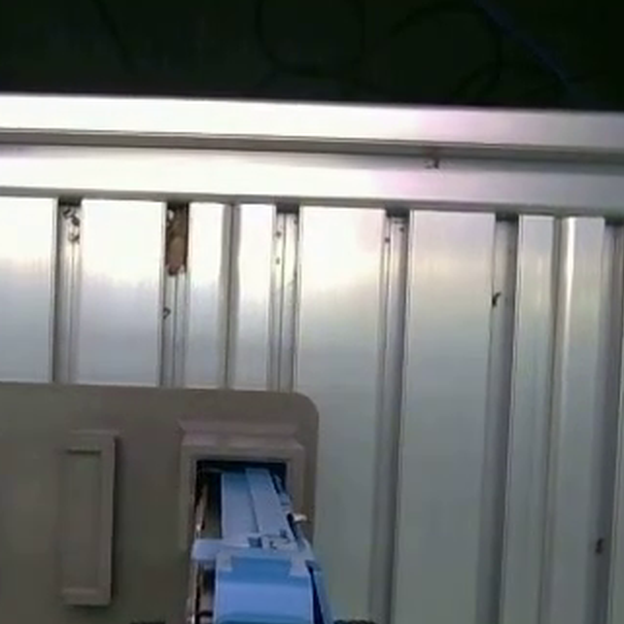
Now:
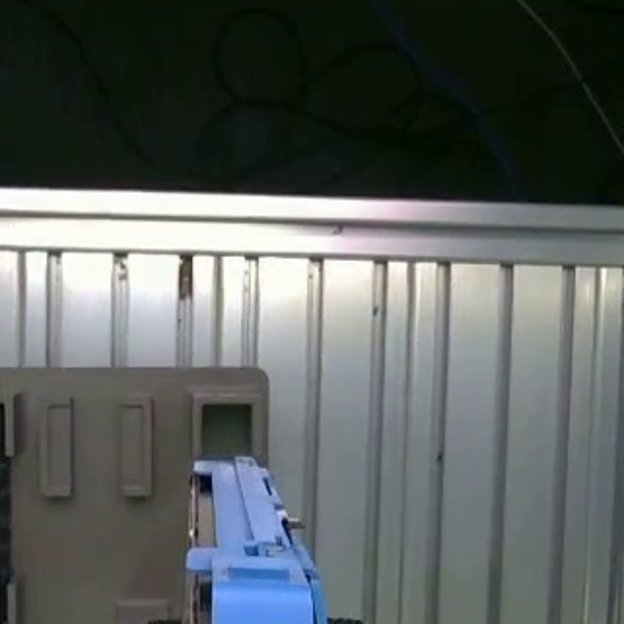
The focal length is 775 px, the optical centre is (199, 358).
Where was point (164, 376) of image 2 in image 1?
[138, 401]
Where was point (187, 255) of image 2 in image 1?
[180, 202]
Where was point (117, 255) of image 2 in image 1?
[65, 202]
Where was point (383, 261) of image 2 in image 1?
[512, 215]
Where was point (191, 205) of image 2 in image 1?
[187, 117]
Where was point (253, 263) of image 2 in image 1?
[291, 217]
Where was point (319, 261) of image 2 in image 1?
[402, 214]
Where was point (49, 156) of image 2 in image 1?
hidden
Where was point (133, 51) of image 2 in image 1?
[160, 11]
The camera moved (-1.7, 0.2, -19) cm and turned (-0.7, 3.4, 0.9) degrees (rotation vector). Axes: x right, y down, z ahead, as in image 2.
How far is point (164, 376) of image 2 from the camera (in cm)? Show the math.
Same point in image 1: (138, 401)
Lens distortion: small
With the camera's turn undone = (138, 401) rotated by (0.7, -3.4, -0.9) degrees = (92, 393)
Parallax in x = 92 - 164 = -72 px
Pixels from centre = 92 - 199 = -107 px
Depth = (focal length * move right - pixels from centre * move ahead) / parallax = (775 * (-1.7) - (-107) * (-19)) / (-72) = (-1317.5 - 2033) / (-72) = -3350.5 / (-72) = 46.5 cm
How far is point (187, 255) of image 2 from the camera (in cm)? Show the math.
Same point in image 1: (180, 202)
Lens distortion: small
With the camera's turn undone = (180, 202) rotated by (0.7, -3.4, -0.9) degrees = (131, 192)
Parallax in y = 192 - 255 = -63 px
Pixels from centre = 192 - 358 = -166 px
Depth = (focal length * move down - pixels from centre * move ahead) / parallax = (775 * 0.2 - (-166) * (-19)) / (-63) = (155 - 3154) / (-63) = -2999 / (-63) = 47.6 cm
